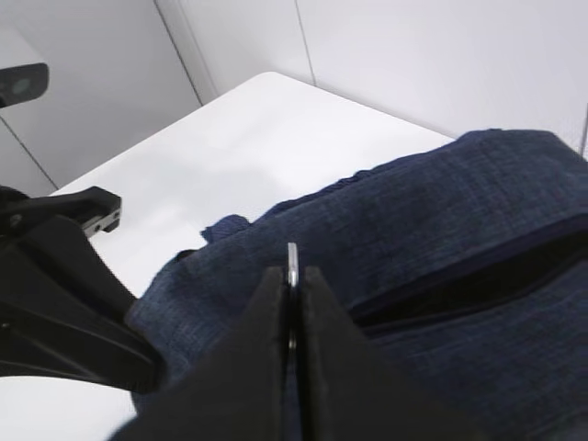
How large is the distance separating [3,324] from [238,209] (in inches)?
15.23

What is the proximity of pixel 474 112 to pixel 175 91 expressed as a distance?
812mm

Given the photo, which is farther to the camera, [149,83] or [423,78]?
[149,83]

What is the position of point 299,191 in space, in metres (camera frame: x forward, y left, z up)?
(0.544, -0.004, 0.015)

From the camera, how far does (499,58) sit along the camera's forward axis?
0.438m

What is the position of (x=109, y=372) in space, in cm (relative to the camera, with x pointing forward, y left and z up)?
(16.7, 6.8, -6.2)

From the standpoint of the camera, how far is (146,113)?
1.078m

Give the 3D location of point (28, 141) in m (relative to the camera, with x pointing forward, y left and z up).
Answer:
(0.904, 0.531, 0.124)

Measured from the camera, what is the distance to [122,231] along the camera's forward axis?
0.585 m

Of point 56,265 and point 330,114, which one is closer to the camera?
point 56,265

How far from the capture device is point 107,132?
3.331ft

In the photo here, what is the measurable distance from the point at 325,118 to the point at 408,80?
136 millimetres

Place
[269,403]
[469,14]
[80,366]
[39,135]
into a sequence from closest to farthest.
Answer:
[269,403]
[80,366]
[469,14]
[39,135]

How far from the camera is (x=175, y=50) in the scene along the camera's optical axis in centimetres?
107.8

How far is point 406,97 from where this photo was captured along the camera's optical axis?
0.581m

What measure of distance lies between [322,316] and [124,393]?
37.4 centimetres

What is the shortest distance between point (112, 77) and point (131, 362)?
95.2cm

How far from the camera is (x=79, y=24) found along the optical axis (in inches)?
35.80

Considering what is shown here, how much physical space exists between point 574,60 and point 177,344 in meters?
0.390

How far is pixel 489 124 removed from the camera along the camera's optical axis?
0.495 m

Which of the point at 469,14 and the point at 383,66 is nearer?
the point at 469,14

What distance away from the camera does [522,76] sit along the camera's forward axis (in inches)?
16.87

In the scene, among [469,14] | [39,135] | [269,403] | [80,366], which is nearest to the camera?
[269,403]
